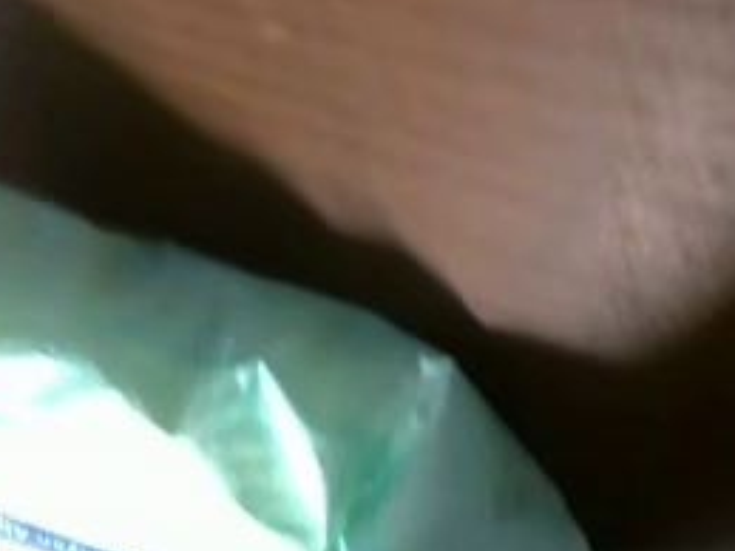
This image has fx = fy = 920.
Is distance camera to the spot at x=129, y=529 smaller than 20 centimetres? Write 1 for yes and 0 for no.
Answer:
1
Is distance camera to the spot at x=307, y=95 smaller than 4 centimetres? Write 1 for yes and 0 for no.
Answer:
0
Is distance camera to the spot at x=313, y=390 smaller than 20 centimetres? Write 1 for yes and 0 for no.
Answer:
1
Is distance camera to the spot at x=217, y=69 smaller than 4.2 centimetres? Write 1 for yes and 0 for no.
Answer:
0
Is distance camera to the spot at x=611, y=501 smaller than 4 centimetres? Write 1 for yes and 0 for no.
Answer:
0
